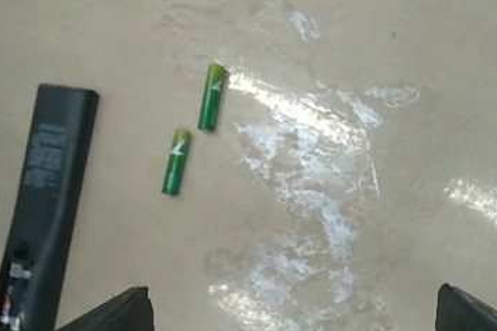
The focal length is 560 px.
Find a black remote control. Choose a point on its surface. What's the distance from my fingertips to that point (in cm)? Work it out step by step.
Where the fingertips would meet: pixel (291, 299), depth ≈ 14.9 cm
Black remote control: pixel (34, 265), depth ≈ 37.7 cm
Ahead = object depth − fingertip depth = 37.7 − 14.9 = 22.8 cm
Right of the fingertips ≈ -17.8 cm
Down from the fingertips ≈ 0.5 cm
Total distance = √(ahead² + right² + down²) = √(22.8² + (-17.8)² + 0.5²) = 28.9 cm
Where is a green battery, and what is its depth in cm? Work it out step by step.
Location: (180, 138)
Edge pixels: (169, 195), (183, 130)
Span in the image = √((183 − 169)² + (195 − 130)²) = 66 px
True span ≈ 4.3 cm
Depth = focal length × true span ÷ span in the image = 560 × 4.3 ÷ 66 = 36.5 cm
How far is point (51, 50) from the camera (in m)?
0.40
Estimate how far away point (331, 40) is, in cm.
34.3
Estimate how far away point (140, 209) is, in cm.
37.6
